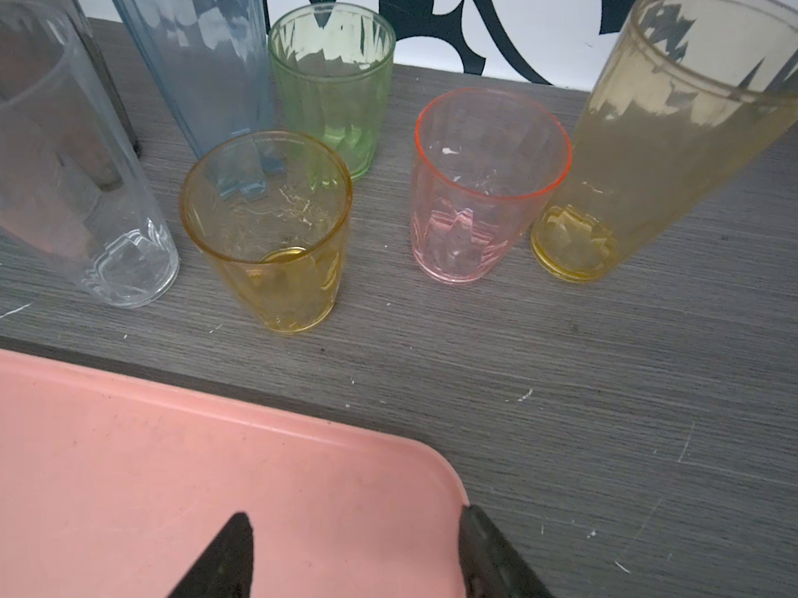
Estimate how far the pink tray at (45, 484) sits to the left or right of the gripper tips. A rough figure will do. Left 169 mm.
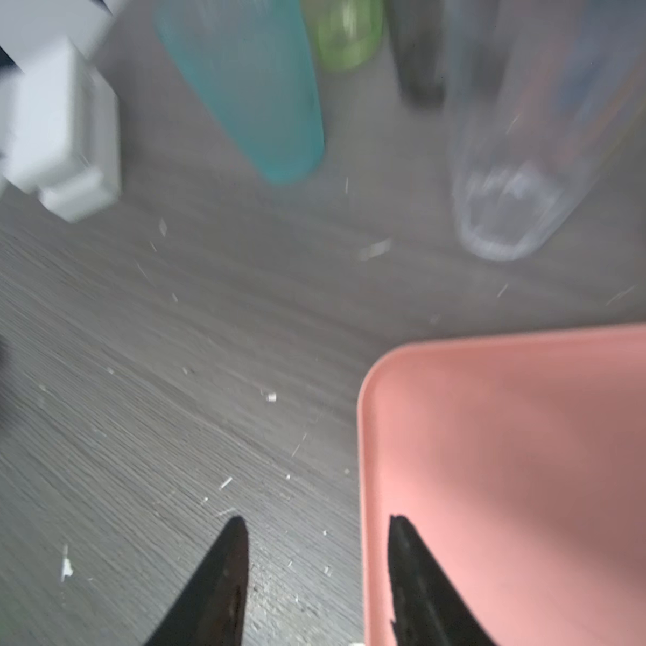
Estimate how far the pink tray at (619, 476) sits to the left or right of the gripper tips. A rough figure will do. Right 147 mm.
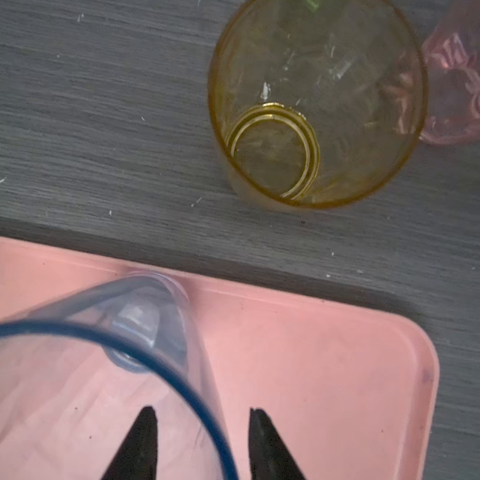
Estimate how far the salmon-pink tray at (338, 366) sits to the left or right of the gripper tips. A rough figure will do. Right 91 mm.
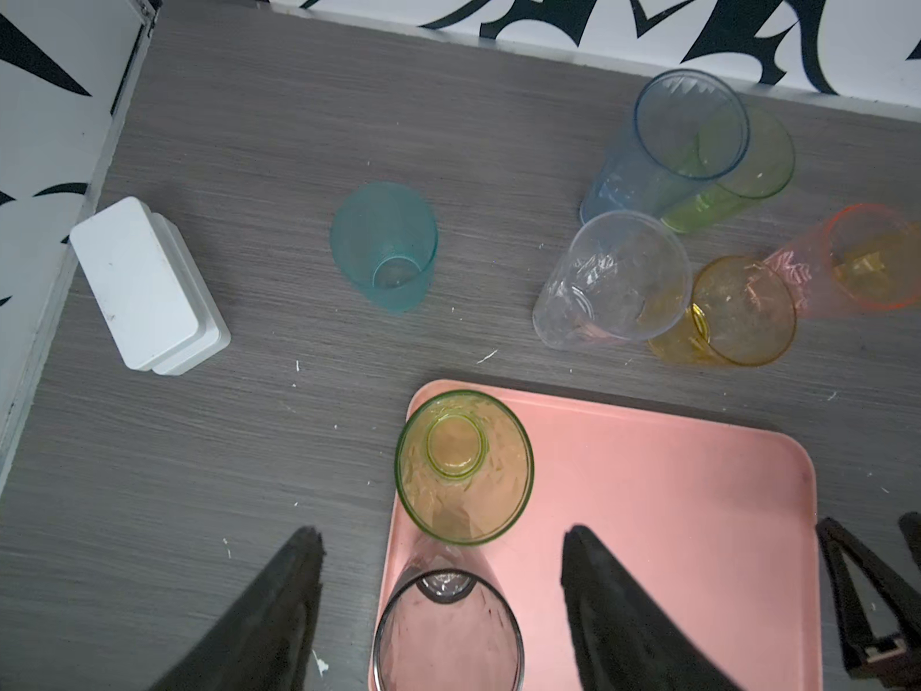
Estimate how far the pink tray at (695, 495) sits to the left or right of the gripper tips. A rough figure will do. Right 244 mm.
